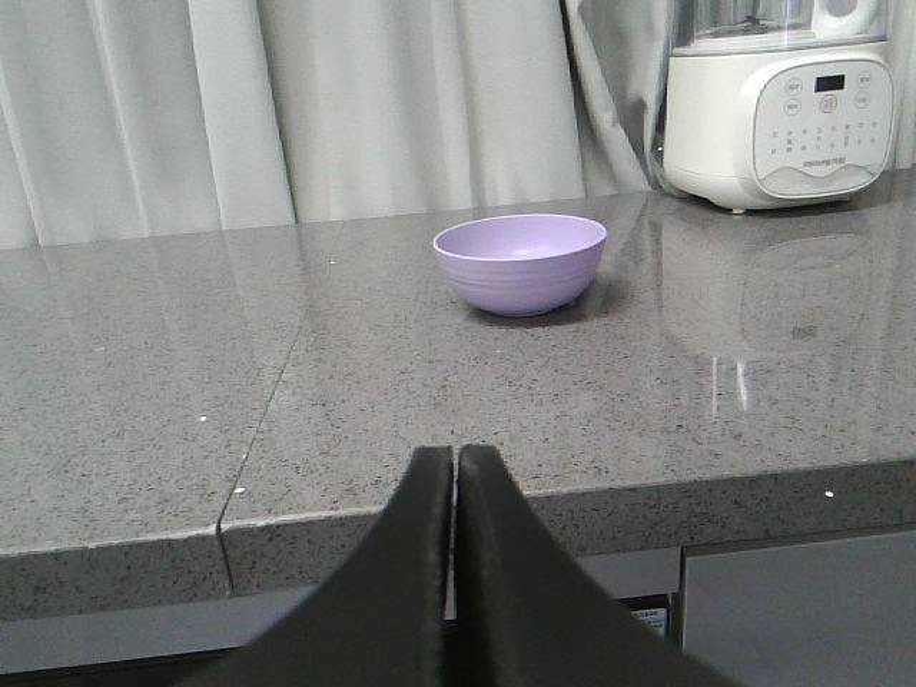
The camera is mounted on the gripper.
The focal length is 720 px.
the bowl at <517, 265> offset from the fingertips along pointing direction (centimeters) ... 37.7
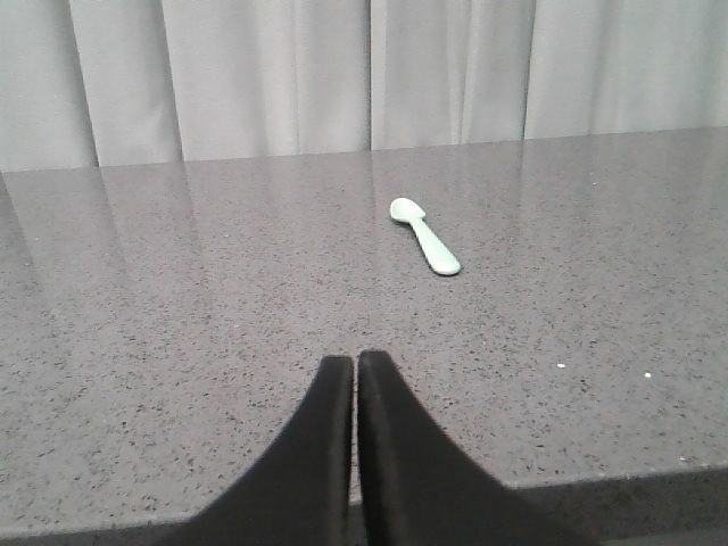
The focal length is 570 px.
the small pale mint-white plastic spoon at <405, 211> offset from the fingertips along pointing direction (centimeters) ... 42.3
